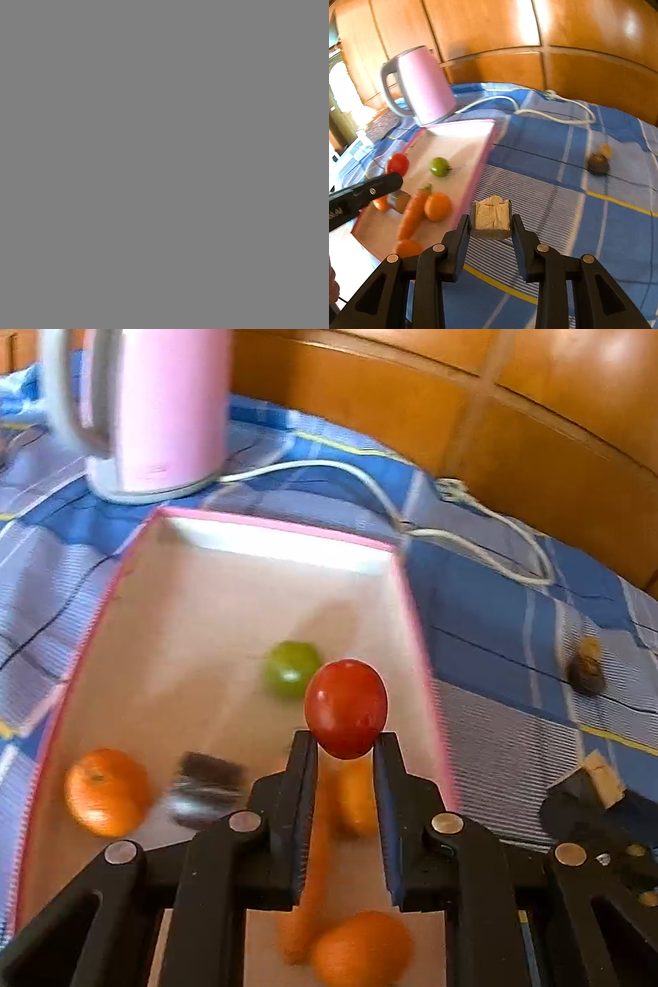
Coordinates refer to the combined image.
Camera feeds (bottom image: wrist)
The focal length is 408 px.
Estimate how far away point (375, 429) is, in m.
0.46
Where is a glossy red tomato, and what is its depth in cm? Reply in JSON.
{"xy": [345, 709], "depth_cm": 11.7}
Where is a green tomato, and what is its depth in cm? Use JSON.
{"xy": [291, 667], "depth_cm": 21.0}
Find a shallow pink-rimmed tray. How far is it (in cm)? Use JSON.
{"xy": [368, 616], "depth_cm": 28.9}
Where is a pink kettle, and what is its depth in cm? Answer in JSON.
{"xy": [161, 367], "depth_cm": 24.1}
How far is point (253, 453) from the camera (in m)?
0.43
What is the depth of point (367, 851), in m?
0.18
